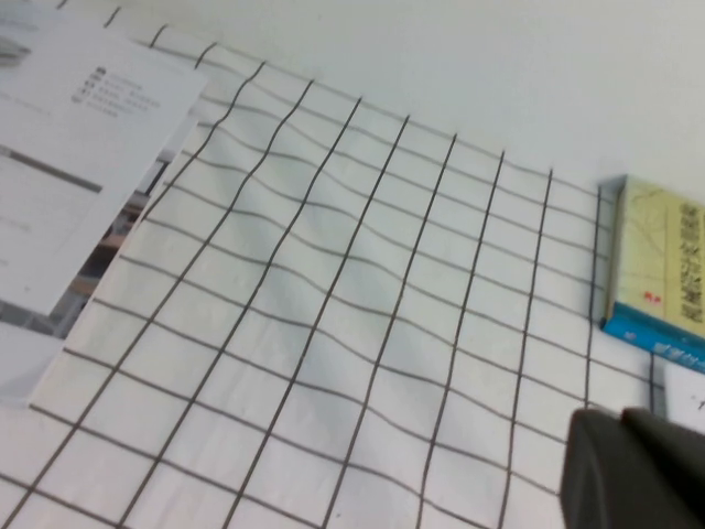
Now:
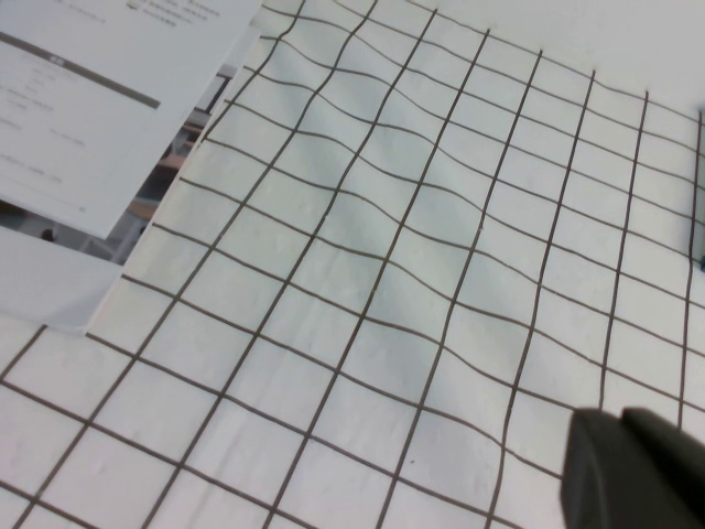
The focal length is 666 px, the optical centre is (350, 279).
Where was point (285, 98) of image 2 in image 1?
[221, 180]
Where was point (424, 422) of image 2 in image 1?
[349, 478]
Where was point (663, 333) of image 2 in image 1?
[566, 388]
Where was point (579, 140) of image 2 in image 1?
[490, 215]
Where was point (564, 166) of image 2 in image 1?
[476, 239]
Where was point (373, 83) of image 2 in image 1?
[303, 165]
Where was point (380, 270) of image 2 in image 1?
[309, 337]
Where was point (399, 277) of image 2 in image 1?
[326, 343]
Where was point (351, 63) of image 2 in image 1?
[283, 147]
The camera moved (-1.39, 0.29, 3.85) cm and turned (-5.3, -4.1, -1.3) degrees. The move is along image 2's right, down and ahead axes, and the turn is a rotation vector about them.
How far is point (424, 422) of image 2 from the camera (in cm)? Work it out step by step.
Match in image 1: (349, 478)
Lens distortion: small
Corrected for the turn = (349, 478) rotated by (5.3, 4.1, 1.3) degrees = (393, 413)
Shift in x = 393 - 424 = -31 px
Pixels from centre = 393 - 350 = 43 px
Depth = (focal length * move right - pixels from centre * move ahead) / shift = (666 * (-1.39) - 43 * 3.85) / (-31) = (-925.74 - 165.55) / (-31) = -1091.29 / (-31) = 35.2 cm
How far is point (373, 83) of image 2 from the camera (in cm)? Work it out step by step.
Match in image 1: (303, 165)
Lens distortion: small
Corrected for the turn = (303, 165) rotated by (5.3, 4.1, 1.3) degrees = (354, 100)
Shift in x = 354 - 373 = -19 px
Pixels from centre = 354 - 350 = 4 px
Depth = (focal length * move right - pixels from centre * move ahead) / shift = (666 * (-1.39) - 4 * 3.85) / (-19) = (-925.74 - 15.4) / (-19) = -941.14 / (-19) = 49.5 cm
